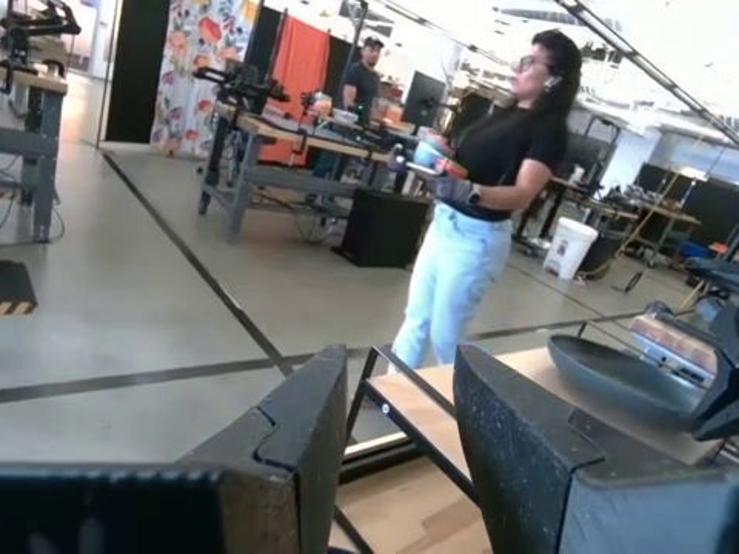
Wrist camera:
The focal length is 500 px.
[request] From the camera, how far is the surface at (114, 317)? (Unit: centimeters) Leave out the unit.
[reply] 226
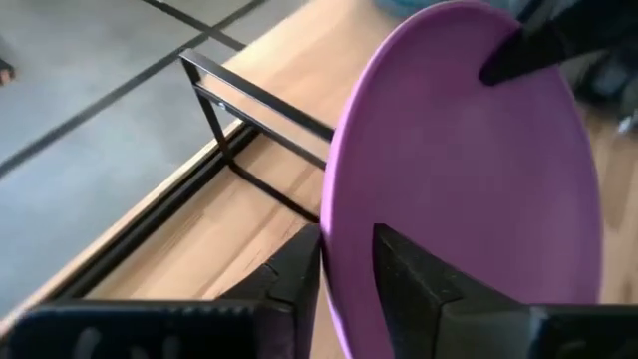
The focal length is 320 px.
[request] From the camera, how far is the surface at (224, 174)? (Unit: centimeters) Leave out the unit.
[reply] 41
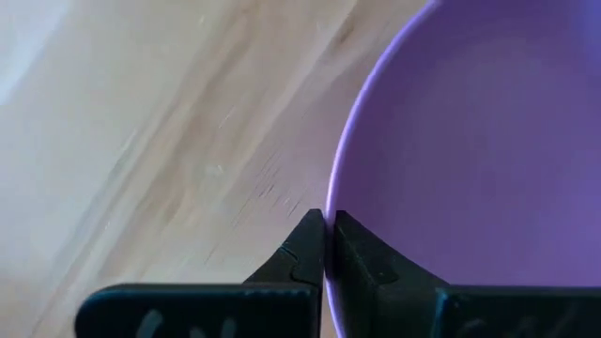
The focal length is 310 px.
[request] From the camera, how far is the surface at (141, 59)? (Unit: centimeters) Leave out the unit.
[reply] 12
